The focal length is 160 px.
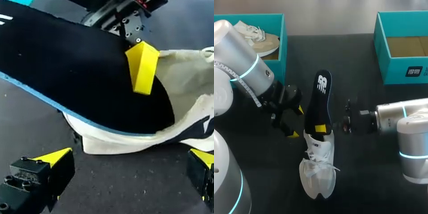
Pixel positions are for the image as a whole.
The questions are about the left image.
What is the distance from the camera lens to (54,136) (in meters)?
0.21

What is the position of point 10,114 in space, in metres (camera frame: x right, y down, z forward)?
(-0.164, 0.017, 0.234)

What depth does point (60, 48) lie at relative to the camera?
3.59 inches

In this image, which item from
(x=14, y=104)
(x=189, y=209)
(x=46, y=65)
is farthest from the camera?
(x=14, y=104)

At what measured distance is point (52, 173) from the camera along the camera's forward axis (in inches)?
3.09

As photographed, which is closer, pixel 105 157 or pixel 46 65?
pixel 46 65

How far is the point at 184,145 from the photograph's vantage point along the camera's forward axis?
188 mm

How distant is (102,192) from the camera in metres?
0.18

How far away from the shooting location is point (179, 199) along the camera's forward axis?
0.16 meters

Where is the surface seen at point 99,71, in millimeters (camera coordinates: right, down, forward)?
(-6, -24, 107)

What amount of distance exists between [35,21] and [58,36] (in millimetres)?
19

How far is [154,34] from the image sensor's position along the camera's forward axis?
272mm

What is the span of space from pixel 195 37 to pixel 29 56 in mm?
307

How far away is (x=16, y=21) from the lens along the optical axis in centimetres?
7.7

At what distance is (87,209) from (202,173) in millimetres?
156

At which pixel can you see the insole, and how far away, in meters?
[43,53], 0.085 meters

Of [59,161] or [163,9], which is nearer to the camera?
[59,161]

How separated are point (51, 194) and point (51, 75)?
67mm
